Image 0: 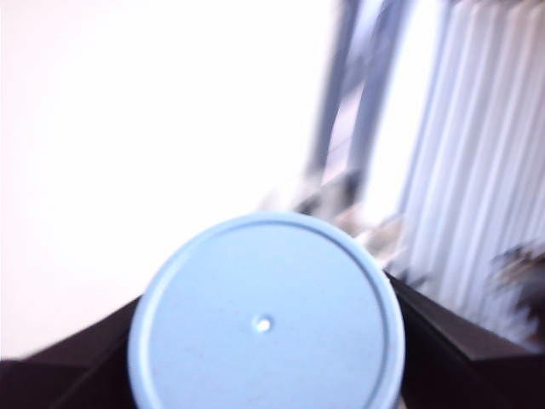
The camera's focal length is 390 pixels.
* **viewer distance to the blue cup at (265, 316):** 9.4cm.
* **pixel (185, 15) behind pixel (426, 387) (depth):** 73.5cm.
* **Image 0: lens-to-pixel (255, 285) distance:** 9.8cm.
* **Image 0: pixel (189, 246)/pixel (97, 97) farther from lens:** Pixel (97, 97).
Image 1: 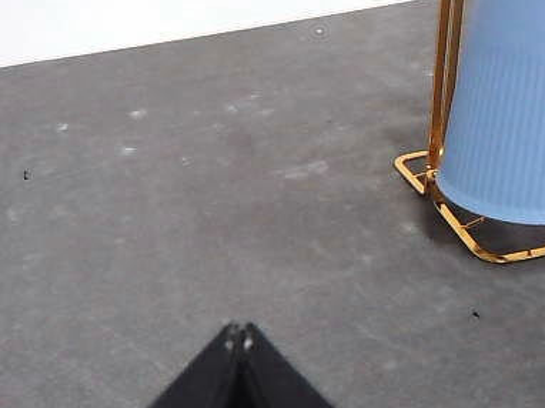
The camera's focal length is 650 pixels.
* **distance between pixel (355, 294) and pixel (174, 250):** 10.8cm.
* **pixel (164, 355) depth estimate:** 29.9cm.
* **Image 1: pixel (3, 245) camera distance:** 38.5cm.
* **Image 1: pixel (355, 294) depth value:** 33.1cm.
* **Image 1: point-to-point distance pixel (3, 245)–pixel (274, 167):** 18.3cm.
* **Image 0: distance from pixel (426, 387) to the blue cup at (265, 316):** 4.4cm.
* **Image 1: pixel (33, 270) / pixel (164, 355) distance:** 11.0cm.
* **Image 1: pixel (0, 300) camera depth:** 33.9cm.
